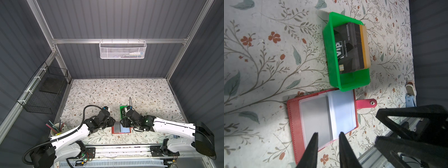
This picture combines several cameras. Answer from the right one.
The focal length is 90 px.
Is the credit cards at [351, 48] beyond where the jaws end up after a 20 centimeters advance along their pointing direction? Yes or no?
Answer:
No
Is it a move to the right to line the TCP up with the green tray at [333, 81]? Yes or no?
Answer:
Yes
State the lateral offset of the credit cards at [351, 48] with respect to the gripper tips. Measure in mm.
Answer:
Centering the tool tip on the credit cards at [351, 48] calls for a sideways translation of 46 millimeters right.
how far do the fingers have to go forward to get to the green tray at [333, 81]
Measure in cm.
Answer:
Looking down the gripper's axis, the fingertips are behind the green tray at [333, 81] by 10.8 centimeters.
